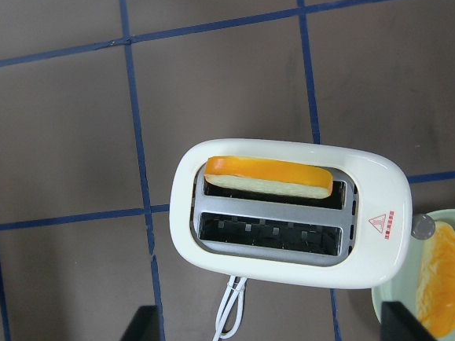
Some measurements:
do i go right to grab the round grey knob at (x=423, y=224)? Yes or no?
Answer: Yes.
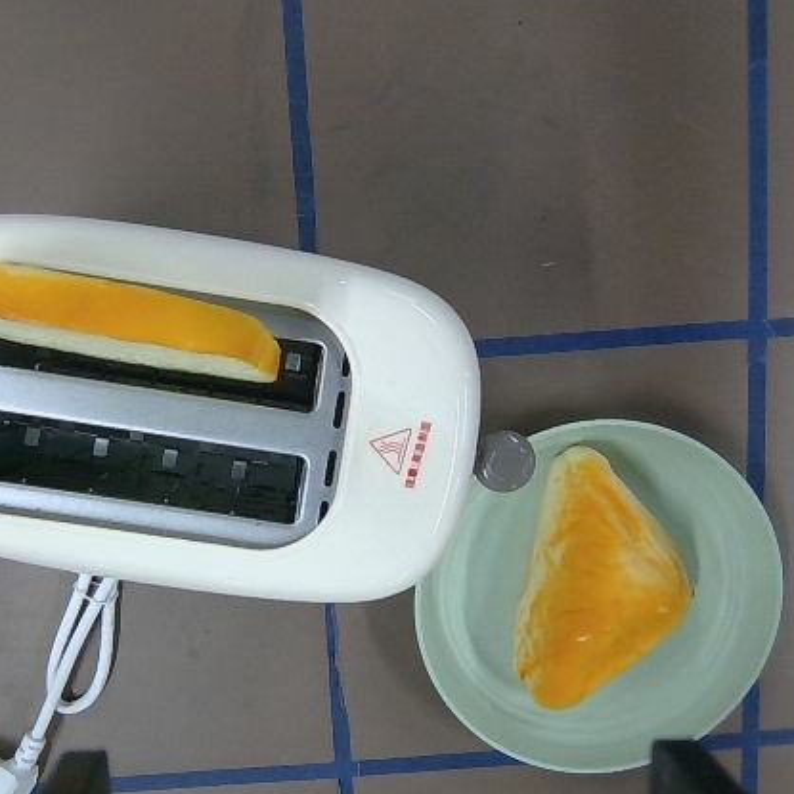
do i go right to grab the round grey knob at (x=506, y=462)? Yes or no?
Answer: Yes.
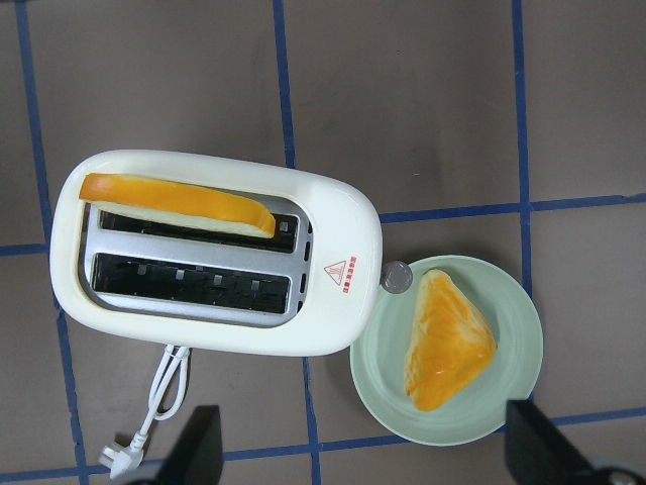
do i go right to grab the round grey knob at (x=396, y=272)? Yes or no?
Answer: Yes.
